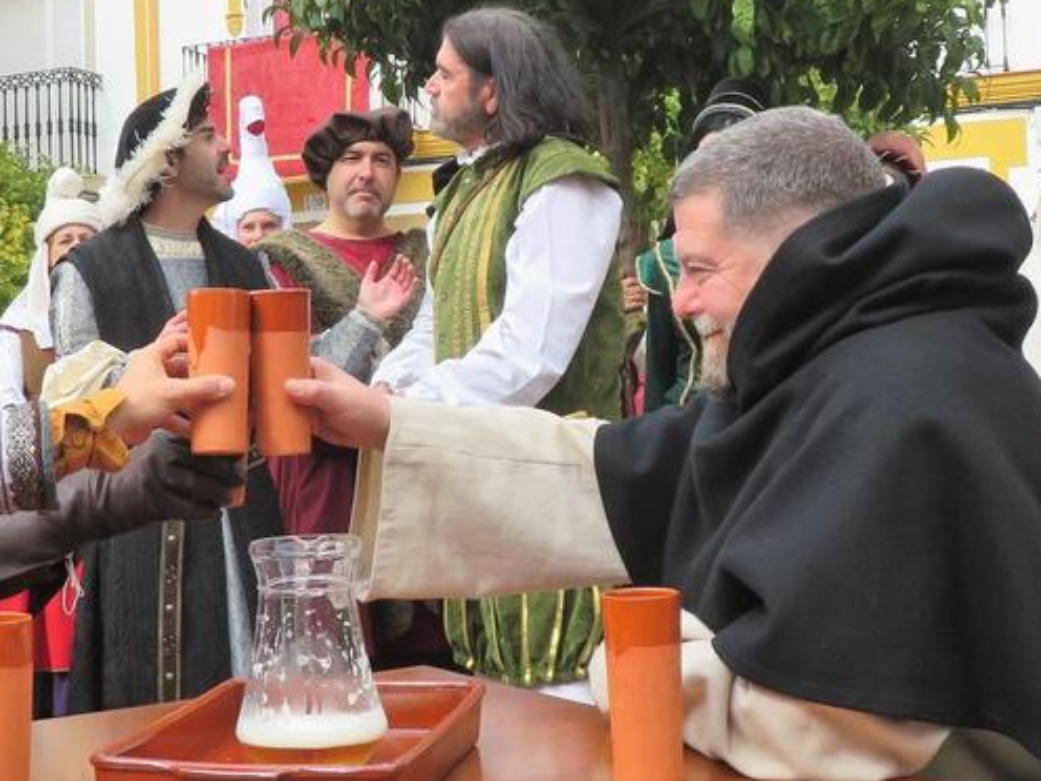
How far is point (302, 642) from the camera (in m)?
1.73
